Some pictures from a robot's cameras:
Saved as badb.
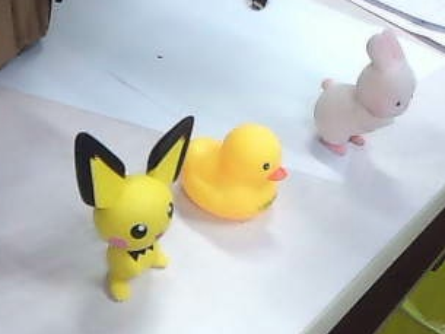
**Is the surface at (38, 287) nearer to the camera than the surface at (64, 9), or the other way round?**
the surface at (38, 287)

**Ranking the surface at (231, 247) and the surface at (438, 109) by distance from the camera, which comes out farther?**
the surface at (438, 109)

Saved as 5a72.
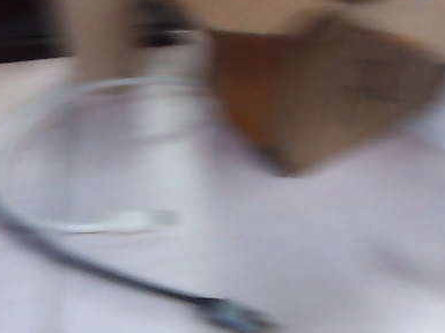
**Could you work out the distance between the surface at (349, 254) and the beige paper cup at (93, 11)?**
around 22.8 centimeters

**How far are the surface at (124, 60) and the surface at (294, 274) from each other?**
around 20.8 centimeters

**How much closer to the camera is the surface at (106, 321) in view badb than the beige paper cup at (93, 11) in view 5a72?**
9.5 centimeters

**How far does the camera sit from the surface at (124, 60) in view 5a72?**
around 39.0 centimeters

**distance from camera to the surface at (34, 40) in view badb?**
around 41.0 centimeters

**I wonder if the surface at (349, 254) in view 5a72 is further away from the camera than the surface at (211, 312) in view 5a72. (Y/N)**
Y

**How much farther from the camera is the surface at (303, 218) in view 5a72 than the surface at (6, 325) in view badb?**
6.3 centimeters

